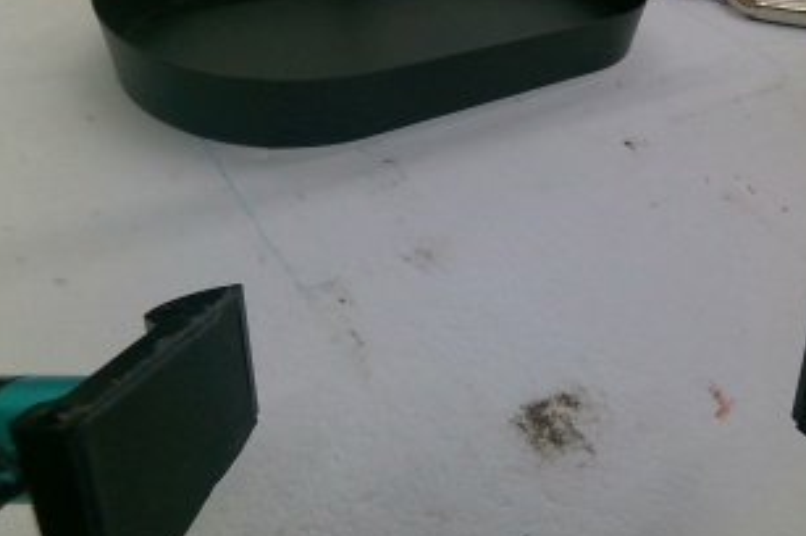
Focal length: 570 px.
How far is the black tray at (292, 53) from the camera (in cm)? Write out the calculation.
Actual span ~ 25.2 cm
Edge pixels: (111, 55), (623, 55)
Span in pixels = 623 - 111 = 512 px
Distance from the camera = focal length * actual span / span in pixels = 570 * 25.2 / 512 = 28.1 cm
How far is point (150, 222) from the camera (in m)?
0.197
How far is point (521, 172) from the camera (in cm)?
24.7
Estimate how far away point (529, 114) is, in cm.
27.9
